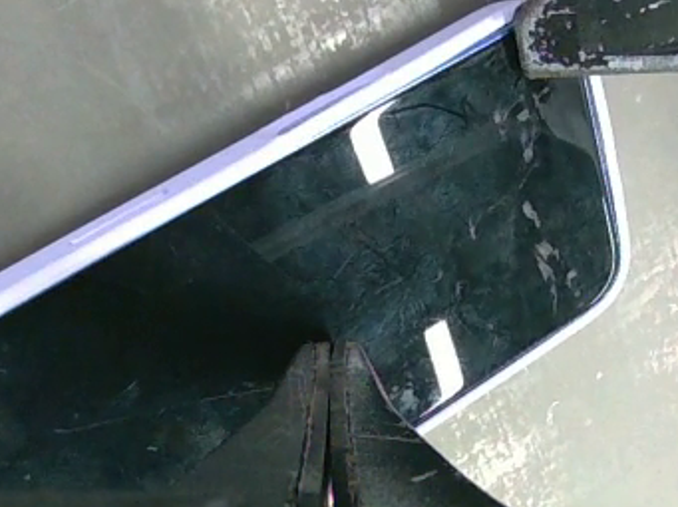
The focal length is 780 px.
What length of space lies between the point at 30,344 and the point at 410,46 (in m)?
0.087

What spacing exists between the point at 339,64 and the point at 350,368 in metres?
0.056

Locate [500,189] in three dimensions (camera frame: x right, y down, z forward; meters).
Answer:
(0.032, -0.013, 0.155)

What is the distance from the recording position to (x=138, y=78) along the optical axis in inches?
5.13

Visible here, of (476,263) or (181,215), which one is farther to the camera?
(476,263)

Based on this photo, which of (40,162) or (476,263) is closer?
(40,162)

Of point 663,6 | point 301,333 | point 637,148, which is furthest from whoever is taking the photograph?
point 637,148

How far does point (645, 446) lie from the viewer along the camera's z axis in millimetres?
223

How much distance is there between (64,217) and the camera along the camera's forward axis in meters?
0.133

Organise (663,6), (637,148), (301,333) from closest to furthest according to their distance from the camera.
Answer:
1. (663,6)
2. (301,333)
3. (637,148)

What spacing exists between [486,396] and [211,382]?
7.7 cm

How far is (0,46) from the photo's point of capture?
4.73 inches

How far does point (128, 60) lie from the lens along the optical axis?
129 millimetres

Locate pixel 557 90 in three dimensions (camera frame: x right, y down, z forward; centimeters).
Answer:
(4.3, -3.2, 15.2)

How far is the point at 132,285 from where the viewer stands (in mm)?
130

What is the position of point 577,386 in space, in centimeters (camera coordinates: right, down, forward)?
(6.2, 3.5, 20.2)

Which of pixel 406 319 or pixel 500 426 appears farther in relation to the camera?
pixel 500 426

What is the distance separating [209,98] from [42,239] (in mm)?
38

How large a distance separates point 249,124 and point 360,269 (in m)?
0.034

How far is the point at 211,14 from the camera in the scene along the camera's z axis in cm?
13.2

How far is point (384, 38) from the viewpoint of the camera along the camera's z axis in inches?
5.75

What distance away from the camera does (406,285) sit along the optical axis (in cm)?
15.4
